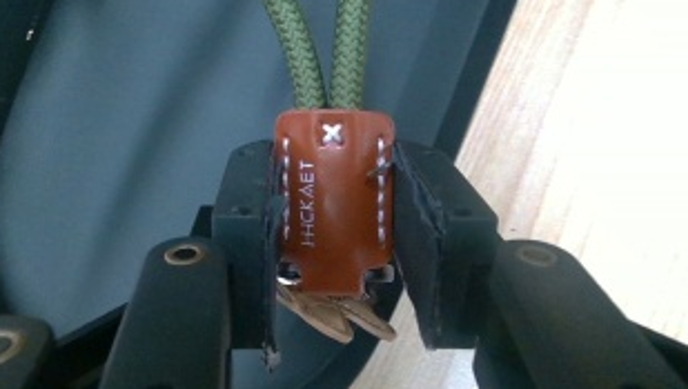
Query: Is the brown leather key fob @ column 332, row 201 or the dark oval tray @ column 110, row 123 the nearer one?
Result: brown leather key fob
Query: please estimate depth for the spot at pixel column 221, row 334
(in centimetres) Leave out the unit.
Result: 6.0
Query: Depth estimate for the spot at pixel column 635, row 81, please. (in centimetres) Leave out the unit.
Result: 18.8
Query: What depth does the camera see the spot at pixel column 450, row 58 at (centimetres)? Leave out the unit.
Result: 18.1
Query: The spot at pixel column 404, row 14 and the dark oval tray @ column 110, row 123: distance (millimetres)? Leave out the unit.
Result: 116
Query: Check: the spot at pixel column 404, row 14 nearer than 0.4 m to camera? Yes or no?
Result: yes
